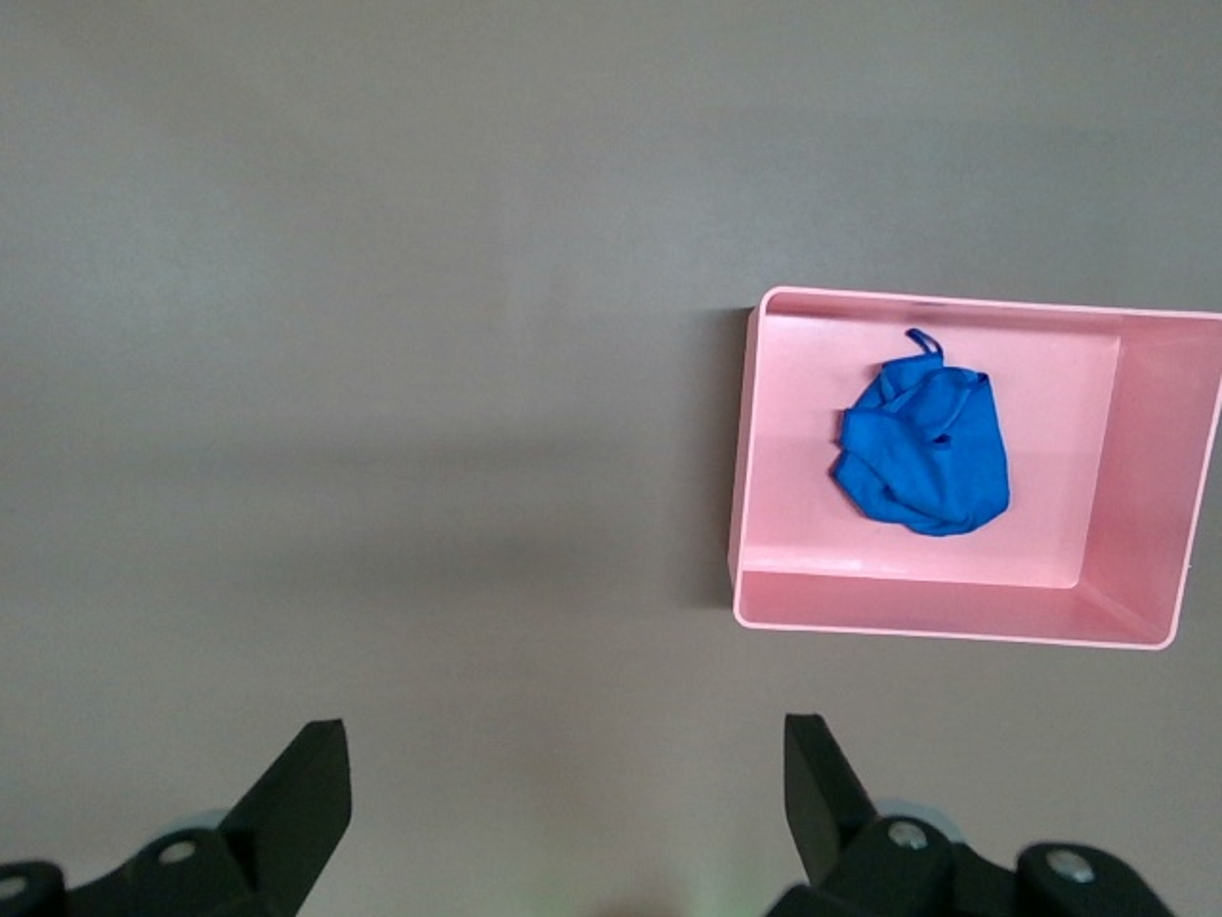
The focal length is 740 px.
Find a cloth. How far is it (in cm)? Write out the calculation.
Location: (919, 467)
Endpoints: (862, 396), (1006, 507)
Span in the image = √((1006 - 862)² + (507 - 396)²) = 182 px
Actual span ≈ 14.2 cm
Depth = focal length · actual span / span in the image = 740 · 14.2 / 182 = 57.7 cm
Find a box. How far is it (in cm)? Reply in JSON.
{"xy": [1110, 392], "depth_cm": 59.9}
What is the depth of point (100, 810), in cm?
68.6
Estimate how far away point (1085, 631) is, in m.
0.551
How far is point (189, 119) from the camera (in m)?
0.574
